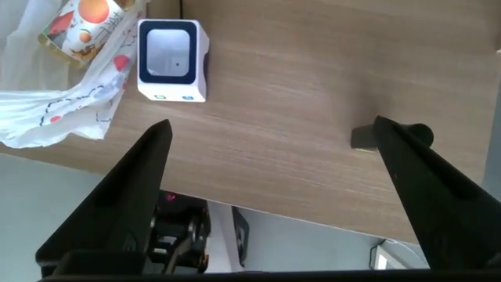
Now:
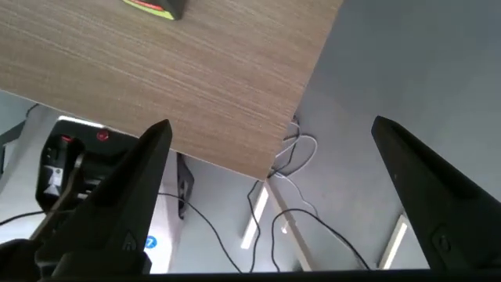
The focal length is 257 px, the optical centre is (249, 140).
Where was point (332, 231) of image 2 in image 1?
out of view
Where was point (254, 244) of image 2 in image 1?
out of view
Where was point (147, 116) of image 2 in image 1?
[371, 218]
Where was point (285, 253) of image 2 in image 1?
out of view
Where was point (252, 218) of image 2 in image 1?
out of view
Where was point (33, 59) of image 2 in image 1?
[297, 193]
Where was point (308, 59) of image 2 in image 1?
[475, 158]
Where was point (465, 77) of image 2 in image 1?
out of view
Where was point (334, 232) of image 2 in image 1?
out of view
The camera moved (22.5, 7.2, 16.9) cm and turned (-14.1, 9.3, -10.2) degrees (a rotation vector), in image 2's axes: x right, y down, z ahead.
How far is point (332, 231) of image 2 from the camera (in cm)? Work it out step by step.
Match in image 1: out of view, so can't triangulate
Depth ≈ 118.8 cm
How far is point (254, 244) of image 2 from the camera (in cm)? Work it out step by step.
Match in image 1: out of view, so can't triangulate
Depth ≈ 116.0 cm
